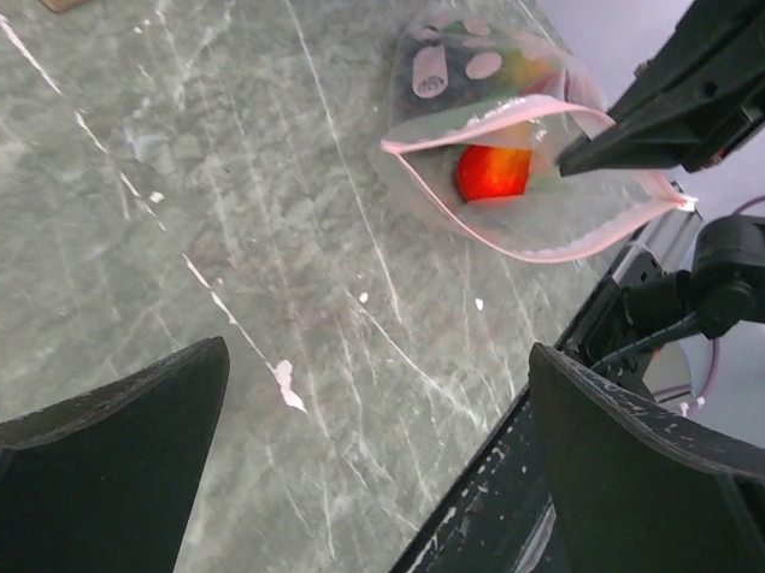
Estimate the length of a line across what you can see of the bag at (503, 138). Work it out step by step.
Actual size ~ 22.6 cm
Opposite edges: (390, 94), (681, 209)
Size in the image = sqrt((681 - 390)**2 + (209 - 94)**2) = 313 px
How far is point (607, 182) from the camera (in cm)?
36.5
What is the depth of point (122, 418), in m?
0.092
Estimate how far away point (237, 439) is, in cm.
27.9
